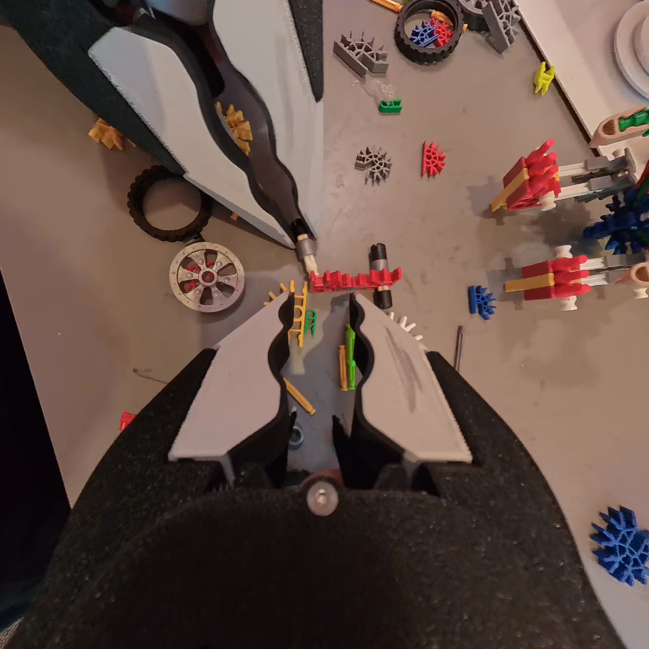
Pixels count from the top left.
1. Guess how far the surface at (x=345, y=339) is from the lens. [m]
0.160 m
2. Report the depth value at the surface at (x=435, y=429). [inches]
2.7 in
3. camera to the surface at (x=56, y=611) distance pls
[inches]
1.6 in
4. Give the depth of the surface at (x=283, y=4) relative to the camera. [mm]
85 mm
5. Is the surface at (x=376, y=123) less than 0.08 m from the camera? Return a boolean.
false
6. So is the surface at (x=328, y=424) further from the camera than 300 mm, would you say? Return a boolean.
false
